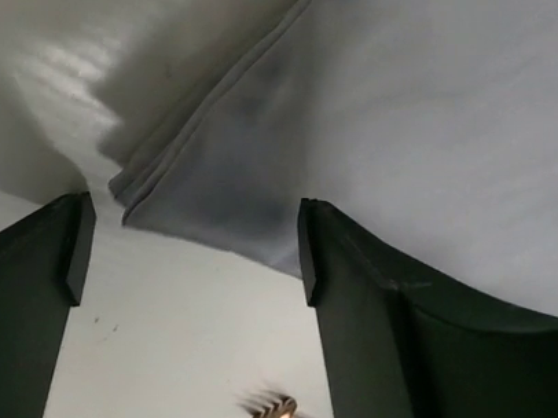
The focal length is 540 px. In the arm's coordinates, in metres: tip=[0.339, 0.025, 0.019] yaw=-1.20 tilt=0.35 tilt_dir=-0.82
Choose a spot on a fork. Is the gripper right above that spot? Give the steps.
Fork: pixel (275, 415)
Where the gripper would land: (183, 188)
Offset right in the image: about 0.052 m
Offset up in the image: about -0.227 m
Image right, in the arm's axes = (cos(yaw), sin(yaw)) = (cos(-1.20), sin(-1.20)) = (0.362, -0.932)
Image up, in the arm's axes = (-sin(yaw), cos(yaw)) = (0.932, 0.362)
Move = offset right * image right + offset up * image up = 0.052 * (0.362, -0.932) + (-0.227) * (0.932, 0.362) = (-0.193, -0.131) m
New position = tip + move = (0.339, 0.025) + (-0.193, -0.131) = (0.146, -0.106) m
Distance to move = sqrt((-0.193)^2 + (-0.131)^2) = 0.233 m
Lined up (within 0.02 m)? 0.233 >= 0.02, so no
